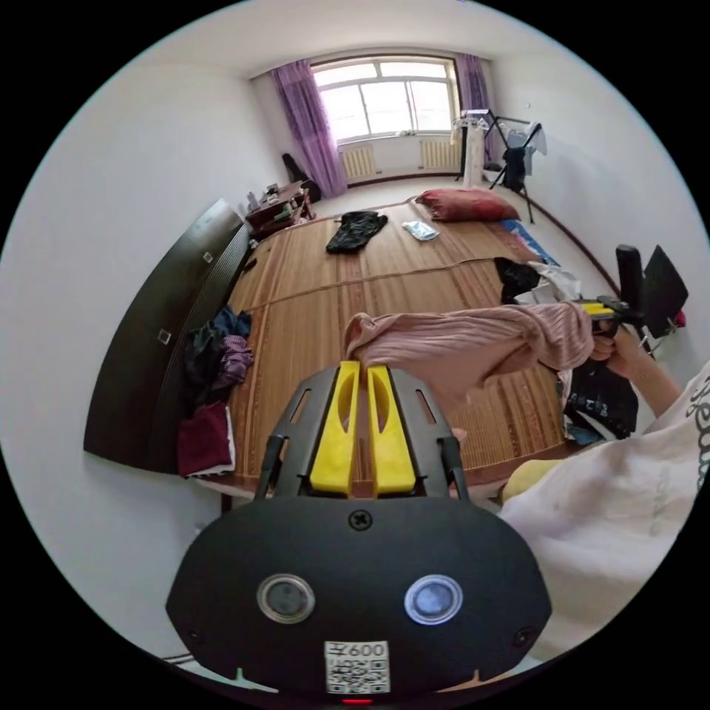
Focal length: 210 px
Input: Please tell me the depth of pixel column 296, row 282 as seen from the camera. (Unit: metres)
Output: 1.486 m
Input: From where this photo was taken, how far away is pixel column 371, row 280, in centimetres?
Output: 132.6 cm
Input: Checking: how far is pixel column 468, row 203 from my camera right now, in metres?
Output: 1.351 m
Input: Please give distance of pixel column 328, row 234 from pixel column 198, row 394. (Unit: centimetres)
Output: 174.7 cm
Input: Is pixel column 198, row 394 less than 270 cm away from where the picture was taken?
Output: Yes
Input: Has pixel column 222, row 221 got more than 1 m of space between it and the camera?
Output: Yes
